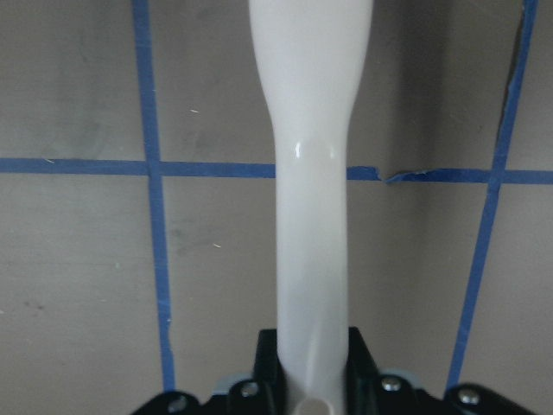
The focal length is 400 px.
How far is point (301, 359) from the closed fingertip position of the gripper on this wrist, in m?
0.03

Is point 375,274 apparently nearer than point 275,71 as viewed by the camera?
No

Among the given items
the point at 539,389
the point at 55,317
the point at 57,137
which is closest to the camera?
the point at 57,137

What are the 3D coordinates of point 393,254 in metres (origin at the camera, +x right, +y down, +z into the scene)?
(0.086, 0.034, 0.298)

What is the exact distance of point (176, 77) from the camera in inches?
9.91

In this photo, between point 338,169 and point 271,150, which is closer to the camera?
point 338,169

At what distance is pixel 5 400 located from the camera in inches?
12.94

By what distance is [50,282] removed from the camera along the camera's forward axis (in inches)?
11.60

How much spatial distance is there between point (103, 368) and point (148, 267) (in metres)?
0.10

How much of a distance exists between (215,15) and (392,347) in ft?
0.91

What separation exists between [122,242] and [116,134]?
0.08 metres

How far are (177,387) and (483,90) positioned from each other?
1.048ft

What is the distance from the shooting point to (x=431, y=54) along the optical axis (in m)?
0.25

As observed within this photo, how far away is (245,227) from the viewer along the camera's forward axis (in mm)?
287

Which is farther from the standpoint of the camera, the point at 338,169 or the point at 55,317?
the point at 55,317

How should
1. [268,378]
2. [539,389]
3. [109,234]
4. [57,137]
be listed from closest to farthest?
1. [268,378]
2. [57,137]
3. [109,234]
4. [539,389]

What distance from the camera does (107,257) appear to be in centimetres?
29.0

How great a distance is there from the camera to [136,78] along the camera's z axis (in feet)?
0.82

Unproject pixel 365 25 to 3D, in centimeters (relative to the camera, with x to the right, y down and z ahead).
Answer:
(2.9, -6.1, 13.4)

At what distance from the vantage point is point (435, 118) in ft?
0.87

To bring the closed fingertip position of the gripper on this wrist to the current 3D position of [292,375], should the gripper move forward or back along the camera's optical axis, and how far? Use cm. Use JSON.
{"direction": "back", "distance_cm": 2.9}

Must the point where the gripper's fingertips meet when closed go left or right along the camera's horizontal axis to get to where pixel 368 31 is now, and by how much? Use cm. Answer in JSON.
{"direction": "right", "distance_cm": 1.9}

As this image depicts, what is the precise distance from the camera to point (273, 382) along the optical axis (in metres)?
0.12

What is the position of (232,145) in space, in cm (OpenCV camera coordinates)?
(-3.0, -4.2, 26.7)

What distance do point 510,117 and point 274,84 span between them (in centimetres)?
20.5

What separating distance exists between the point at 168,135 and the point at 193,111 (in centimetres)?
2.3

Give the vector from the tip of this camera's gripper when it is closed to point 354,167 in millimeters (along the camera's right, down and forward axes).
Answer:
(41, -86, 114)
